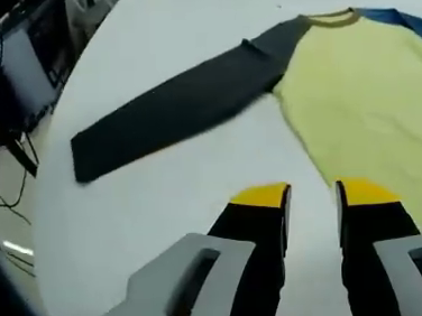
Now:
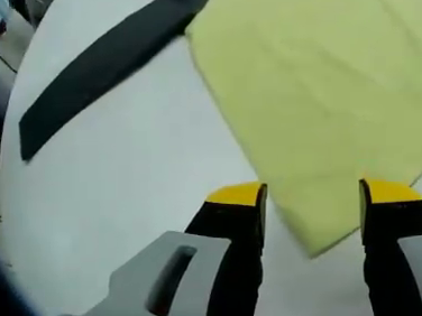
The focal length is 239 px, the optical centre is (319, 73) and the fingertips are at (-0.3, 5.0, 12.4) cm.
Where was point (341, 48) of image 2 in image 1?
[411, 120]
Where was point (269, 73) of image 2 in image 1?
[358, 139]
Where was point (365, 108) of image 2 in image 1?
out of view
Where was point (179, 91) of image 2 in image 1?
[275, 148]
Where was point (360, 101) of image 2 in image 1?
out of view
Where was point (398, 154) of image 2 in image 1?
out of view
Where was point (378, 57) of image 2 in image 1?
out of view
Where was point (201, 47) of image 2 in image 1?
[294, 109]
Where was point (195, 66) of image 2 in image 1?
[290, 127]
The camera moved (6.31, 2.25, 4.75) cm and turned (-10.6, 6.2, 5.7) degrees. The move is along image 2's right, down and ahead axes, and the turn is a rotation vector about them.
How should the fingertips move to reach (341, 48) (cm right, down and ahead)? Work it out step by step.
In image 1: (411, 120)
Lens distortion: too large to triangulate
Depth by eye ≈ 24.2 cm
Right of the camera = (x - centre x) × depth / focal length = (341 - 319) × 24.2 / 239 = 2.2 cm
Down from the camera = (y - centre y) × depth / focal length = (48 - 73) × 24.2 / 239 = -2.5 cm
Offset = (right, down, depth) - fingertips = (2.2, -2.5, 24.2) - (-0.3, 5.0, 12.4) = (2.5, -7.5, 11.8) cm
Between the fingers? no
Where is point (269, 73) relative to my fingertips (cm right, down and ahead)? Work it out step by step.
In image 1: (358, 139)
Lens distortion: small
Without the rotation = (358, 139) rotated by (10.6, -6.2, -5.7) degrees = (335, 90)
Shift in x = 335 - 269 = 66 px
Pixels from centre = 335 - 319 = 16 px
Depth = (focal length × move right - pixels from centre × move ahead) / shift = (239 × 6.31 - 16 × 4.75) / 66 = (1508.09 - 76) / 66 = 1432.09 / 66 = 21.7 cm
Right of the camera = (x - centre x) × depth / focal length = (269 - 319) × 21.7 / 239 = -4.5 cm
Down from the camera = (y - centre y) × depth / focal length = (73 - 73) × 21.7 / 239 = 0.0 cm
Offset = (right, down, depth) - fingertips = (-4.5, 0.0, 21.7) - (-0.3, 5.0, 12.4) = (-4.2, -5.0, 9.3) cm
Between the fingers? no
